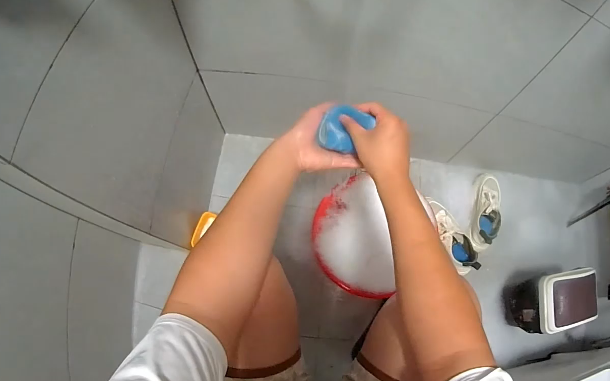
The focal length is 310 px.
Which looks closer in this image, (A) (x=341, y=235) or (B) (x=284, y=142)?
(B) (x=284, y=142)

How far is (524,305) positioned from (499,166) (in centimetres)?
48.3

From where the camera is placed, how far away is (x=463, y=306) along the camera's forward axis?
320 millimetres

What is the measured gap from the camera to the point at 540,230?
92.7 centimetres

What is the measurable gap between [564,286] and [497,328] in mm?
295

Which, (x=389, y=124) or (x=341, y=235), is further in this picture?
(x=341, y=235)

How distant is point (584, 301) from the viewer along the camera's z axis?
0.58 meters

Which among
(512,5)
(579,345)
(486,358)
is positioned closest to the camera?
(486,358)

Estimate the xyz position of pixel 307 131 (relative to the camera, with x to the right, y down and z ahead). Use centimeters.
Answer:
(0.2, -9.0, 47.2)

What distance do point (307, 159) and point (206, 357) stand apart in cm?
30.5

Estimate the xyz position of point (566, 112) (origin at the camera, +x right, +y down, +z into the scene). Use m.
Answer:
(0.708, -0.214, 0.618)

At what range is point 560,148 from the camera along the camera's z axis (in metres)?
0.73

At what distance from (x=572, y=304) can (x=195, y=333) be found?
2.977 ft

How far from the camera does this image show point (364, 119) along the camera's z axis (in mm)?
470

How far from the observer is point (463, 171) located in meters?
0.99

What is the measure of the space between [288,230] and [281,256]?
0.287 feet

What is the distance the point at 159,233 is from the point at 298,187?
1.651 feet

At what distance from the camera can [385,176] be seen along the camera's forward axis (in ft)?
1.42

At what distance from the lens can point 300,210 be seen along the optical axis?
1.01 m

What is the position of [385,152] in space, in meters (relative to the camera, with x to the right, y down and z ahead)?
(0.115, -0.054, 0.435)

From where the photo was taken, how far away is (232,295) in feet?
1.09

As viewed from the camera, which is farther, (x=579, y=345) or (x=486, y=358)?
(x=579, y=345)

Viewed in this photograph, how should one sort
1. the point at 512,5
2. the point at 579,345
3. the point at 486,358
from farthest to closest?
the point at 579,345 → the point at 512,5 → the point at 486,358
